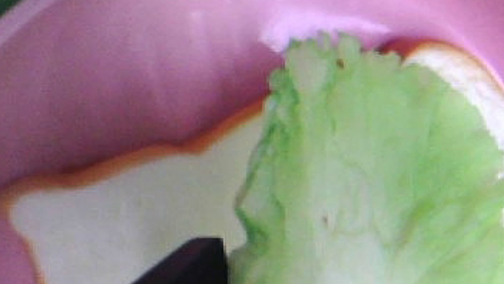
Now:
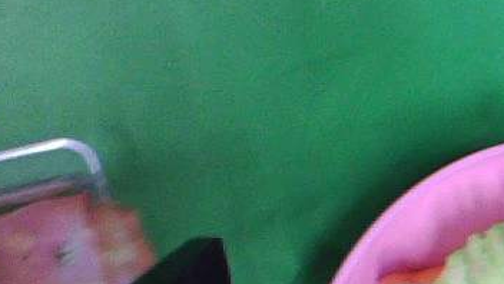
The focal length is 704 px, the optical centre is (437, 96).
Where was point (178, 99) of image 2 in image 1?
out of view
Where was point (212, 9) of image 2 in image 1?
out of view
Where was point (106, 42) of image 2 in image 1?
out of view
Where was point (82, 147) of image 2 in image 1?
out of view
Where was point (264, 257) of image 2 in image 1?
out of view
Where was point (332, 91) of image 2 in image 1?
out of view
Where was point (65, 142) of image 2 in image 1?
out of view
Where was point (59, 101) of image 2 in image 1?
out of view
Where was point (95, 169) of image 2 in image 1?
out of view
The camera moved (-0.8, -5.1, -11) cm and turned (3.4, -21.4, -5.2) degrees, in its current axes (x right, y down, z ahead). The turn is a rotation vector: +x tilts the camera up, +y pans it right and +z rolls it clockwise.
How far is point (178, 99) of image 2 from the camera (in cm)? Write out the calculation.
Same point in image 1: out of view, so can't triangulate
Estimated depth ≈ 27.5 cm
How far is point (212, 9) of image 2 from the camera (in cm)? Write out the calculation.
Same point in image 1: out of view, so can't triangulate
Estimated depth ≈ 28.2 cm
